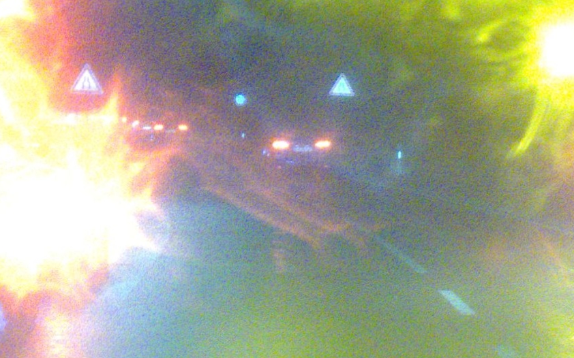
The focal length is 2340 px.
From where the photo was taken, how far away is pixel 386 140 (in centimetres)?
7743

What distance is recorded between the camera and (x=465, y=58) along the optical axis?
253 ft

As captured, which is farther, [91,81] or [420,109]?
[420,109]

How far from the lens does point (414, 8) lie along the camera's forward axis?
77237 mm

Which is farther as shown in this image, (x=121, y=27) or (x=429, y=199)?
(x=429, y=199)

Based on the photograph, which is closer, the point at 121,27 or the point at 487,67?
the point at 121,27

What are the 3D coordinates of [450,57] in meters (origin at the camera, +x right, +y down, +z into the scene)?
(5.43, -4.00, 77.20)

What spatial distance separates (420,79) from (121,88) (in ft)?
67.2

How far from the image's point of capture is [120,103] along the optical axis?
193 ft

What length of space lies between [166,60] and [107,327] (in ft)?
133

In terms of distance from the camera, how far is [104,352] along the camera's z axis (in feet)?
53.1

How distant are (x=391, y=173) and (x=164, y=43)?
1995cm

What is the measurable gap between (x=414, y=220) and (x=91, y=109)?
21063 millimetres

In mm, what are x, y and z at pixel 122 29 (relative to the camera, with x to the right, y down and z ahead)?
(-4108, -3723, 58698)

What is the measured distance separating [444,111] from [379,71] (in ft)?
8.28

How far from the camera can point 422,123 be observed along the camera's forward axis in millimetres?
77299

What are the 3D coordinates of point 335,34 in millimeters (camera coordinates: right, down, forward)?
(1603, -4758, 77327)

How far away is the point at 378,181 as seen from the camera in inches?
3046

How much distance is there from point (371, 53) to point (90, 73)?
2023 cm

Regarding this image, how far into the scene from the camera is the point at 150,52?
193 feet

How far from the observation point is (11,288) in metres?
15.3
